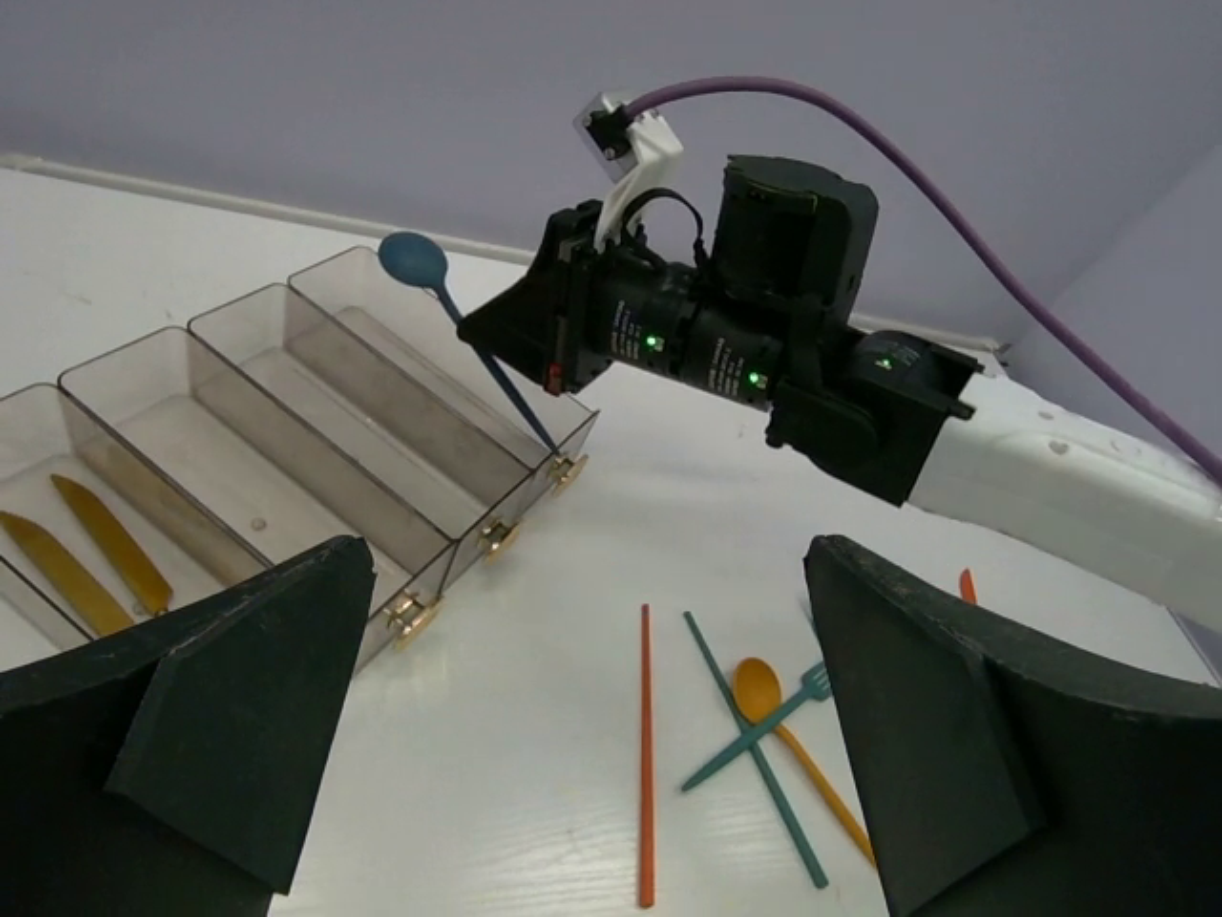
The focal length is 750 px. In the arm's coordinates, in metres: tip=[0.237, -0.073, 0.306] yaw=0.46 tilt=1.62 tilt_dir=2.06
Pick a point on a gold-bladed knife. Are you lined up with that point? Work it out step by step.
Gold-bladed knife: at (107, 533)
Going straight down, the gripper lands at: (391, 897)
Gap right in the picture ≈ -0.192 m
Gap up in the picture ≈ 0.164 m
Picture right, in the arm's axes = (cos(yaw), sin(yaw)) = (cos(0.46), sin(0.46)) = (0.896, 0.444)
Picture up, in the arm's axes = (-sin(yaw), cos(yaw)) = (-0.444, 0.896)
Move = gap right · picture right + gap up · picture up = -0.192 · (0.896, 0.444) + 0.164 · (-0.444, 0.896) = (-0.245, 0.062) m
Goal = tip + move = (0.237, -0.073) + (-0.245, 0.062) = (-0.008, -0.011) m
Length of the move = √((-0.245)² + 0.062²) = 0.253 m
Lined up (within 0.02 m)? 0.253 ≥ 0.02, so no
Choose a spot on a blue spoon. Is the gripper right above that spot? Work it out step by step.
Blue spoon: at (413, 258)
Going straight down, the gripper lands at: (391, 897)
Gap right in the picture ≈ -0.068 m, after correcting for the viewing angle (in raw pixels, the point is right of the landing spot)
Gap up in the picture ≈ 0.320 m
Picture right, in the arm's axes = (cos(yaw), sin(yaw)) = (cos(0.46), sin(0.46)) = (0.896, 0.444)
Picture up, in the arm's axes = (-sin(yaw), cos(yaw)) = (-0.444, 0.896)
Move = gap right · picture right + gap up · picture up = -0.068 · (0.896, 0.444) + 0.320 · (-0.444, 0.896) = (-0.203, 0.257) m
Goal = tip + move = (0.237, -0.073) + (-0.203, 0.257) = (0.034, 0.184) m
Length of the move = √((-0.203)² + 0.257²) = 0.328 m
Lined up (within 0.02 m)? 0.328 ≥ 0.02, so no
